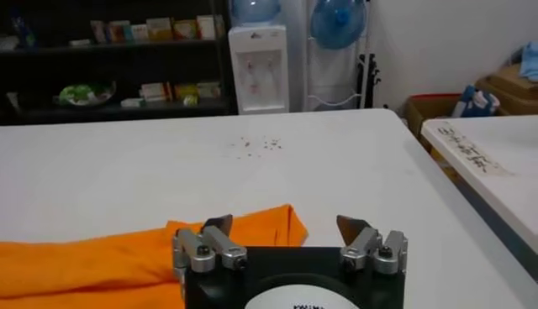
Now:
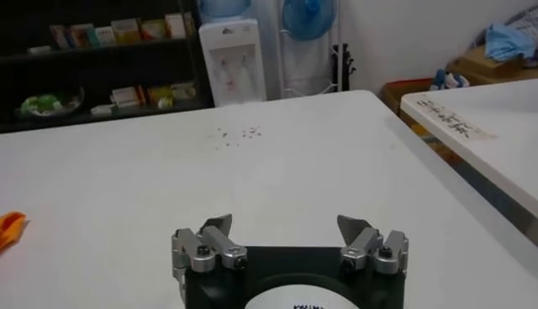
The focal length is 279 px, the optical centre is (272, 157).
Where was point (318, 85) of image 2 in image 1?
[341, 93]
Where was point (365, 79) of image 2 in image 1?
[389, 90]
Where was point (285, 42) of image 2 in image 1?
[312, 49]
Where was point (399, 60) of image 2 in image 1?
[427, 74]
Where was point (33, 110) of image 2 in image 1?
[69, 99]
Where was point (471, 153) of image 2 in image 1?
[486, 189]
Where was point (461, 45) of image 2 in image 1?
[495, 62]
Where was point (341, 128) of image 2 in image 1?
[360, 147]
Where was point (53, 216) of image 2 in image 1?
[86, 210]
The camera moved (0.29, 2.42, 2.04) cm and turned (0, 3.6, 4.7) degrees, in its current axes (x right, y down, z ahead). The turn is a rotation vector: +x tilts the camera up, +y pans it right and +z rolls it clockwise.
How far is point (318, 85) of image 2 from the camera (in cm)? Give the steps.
Match in image 1: (341, 93)
Lens distortion: small
With the camera's turn undone = (341, 93) rotated by (0, -3.6, -4.7) degrees = (317, 89)
Disparity in y = 89 - 85 = 4 px, too small to triangulate
Depth ≈ 191.0 cm
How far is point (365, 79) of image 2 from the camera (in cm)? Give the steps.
Match in image 1: (389, 90)
Lens distortion: small
With the camera's turn undone = (389, 90) rotated by (0, -3.6, -4.7) degrees = (363, 83)
Disparity in y = 83 - 79 = 4 px, too small to triangulate
Depth ≈ 190.8 cm
